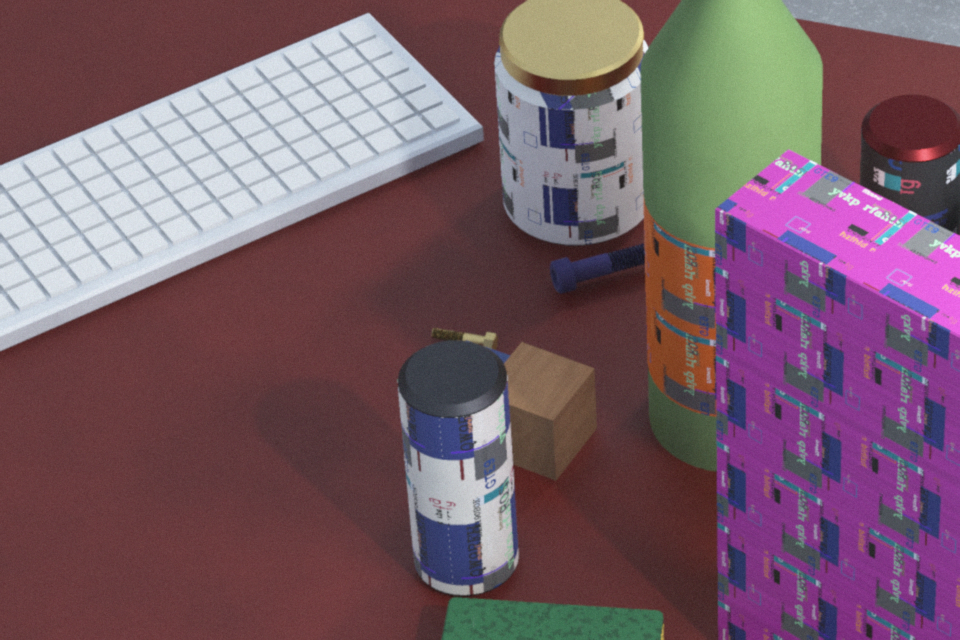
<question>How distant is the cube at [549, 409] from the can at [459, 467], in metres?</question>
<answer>0.11 m.</answer>
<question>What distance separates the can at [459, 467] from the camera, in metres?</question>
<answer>1.71 m.</answer>
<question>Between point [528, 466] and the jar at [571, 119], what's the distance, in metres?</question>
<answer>0.19 m.</answer>
